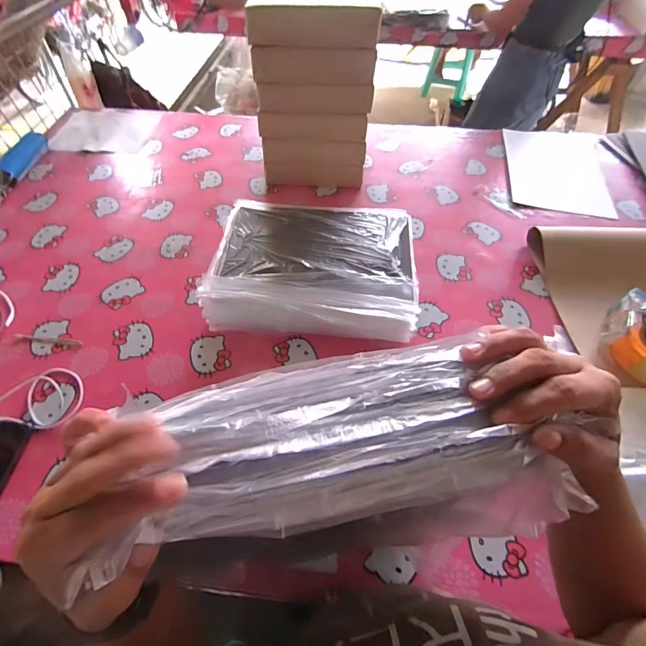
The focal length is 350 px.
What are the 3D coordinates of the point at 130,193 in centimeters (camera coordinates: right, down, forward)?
(-51.0, -34.3, 89.8)

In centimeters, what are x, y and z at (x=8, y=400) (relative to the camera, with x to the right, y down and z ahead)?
(-54.4, 13.2, 59.3)

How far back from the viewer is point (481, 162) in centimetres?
100.5

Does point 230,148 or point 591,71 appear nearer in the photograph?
point 230,148

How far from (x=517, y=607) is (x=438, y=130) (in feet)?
3.850

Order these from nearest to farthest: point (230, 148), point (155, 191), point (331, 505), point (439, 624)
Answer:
point (331, 505), point (439, 624), point (155, 191), point (230, 148)

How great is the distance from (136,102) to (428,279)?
1.461 meters

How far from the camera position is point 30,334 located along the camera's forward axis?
2.192 feet

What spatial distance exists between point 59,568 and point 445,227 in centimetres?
87.8

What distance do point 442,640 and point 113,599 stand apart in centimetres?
22.1

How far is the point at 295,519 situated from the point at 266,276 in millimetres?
524

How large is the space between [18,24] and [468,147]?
139.7 centimetres

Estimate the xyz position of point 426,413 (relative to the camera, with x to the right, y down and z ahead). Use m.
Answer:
(0.059, 0.051, 0.205)

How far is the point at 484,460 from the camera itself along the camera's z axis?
20.0 centimetres

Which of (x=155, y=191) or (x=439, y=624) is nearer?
(x=439, y=624)

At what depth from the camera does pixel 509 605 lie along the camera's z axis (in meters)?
0.477

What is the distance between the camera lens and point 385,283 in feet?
2.137

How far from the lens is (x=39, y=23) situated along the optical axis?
1.044 metres

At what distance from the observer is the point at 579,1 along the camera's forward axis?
124.2 centimetres

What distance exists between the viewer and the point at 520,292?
0.753m

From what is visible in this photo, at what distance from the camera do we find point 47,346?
657 millimetres

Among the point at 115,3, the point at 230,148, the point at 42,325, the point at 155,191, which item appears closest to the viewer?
the point at 42,325
